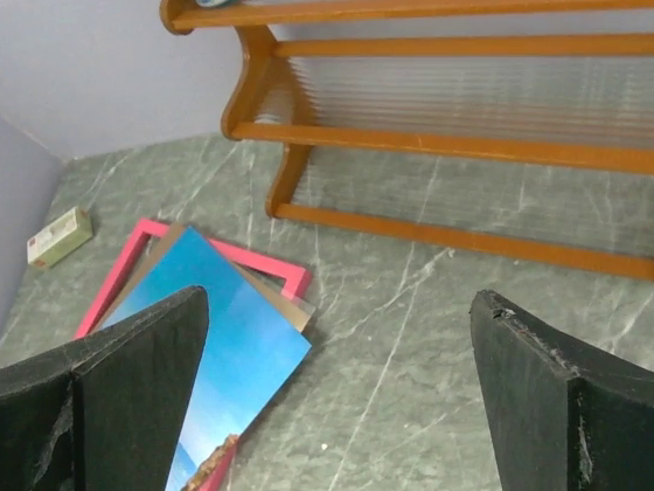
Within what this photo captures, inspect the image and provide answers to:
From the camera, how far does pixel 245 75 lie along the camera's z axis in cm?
61.9

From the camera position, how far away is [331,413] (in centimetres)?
59.1

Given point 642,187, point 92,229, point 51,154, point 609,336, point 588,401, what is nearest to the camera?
point 588,401

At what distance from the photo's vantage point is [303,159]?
2.461 feet

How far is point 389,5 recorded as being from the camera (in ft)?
1.239

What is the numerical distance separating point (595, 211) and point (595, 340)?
148 millimetres

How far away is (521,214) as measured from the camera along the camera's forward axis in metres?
0.588

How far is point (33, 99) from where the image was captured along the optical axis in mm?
886

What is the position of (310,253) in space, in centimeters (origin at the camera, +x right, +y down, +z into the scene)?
(-2.2, 1.0, 69.4)

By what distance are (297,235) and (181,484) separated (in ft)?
1.109

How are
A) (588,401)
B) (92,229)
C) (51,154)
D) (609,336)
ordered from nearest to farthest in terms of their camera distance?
(588,401) < (609,336) < (92,229) < (51,154)

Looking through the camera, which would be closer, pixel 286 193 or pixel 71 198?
pixel 286 193

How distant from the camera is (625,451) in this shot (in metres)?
0.062

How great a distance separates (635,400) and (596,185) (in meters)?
0.577

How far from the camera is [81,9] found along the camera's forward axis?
26.96 inches

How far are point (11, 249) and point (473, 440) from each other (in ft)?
2.823

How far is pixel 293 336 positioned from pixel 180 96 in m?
0.444

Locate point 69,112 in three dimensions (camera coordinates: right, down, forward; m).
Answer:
(-0.450, -0.233, 0.906)

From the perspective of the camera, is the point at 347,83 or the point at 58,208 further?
the point at 58,208

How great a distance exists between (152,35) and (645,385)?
30.06 inches

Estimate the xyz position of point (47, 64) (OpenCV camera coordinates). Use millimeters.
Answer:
(-432, -280, 800)

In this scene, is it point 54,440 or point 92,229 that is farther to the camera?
point 92,229

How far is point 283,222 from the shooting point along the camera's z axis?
736 millimetres
